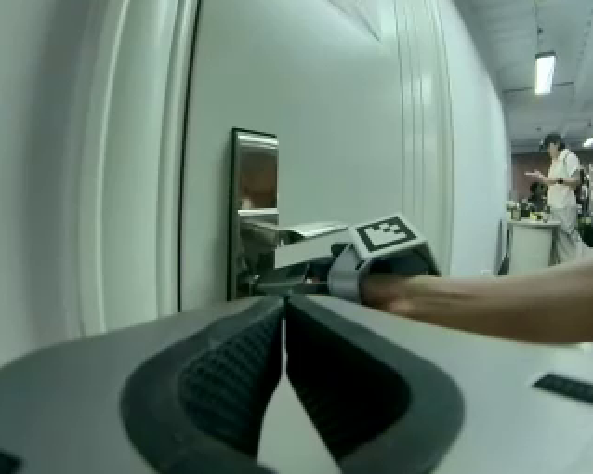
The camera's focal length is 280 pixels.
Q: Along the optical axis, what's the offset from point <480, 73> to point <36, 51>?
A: Approx. -58.2 inches.
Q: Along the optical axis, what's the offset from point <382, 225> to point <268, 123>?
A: Approx. 2.0 inches.
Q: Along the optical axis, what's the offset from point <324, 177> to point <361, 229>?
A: Approx. -5.8 inches.
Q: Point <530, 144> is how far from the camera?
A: Approx. 125.6 inches.
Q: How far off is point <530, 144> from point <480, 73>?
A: Approx. 98.0 inches.
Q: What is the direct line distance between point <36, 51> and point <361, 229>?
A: Approx. 14.4 inches.
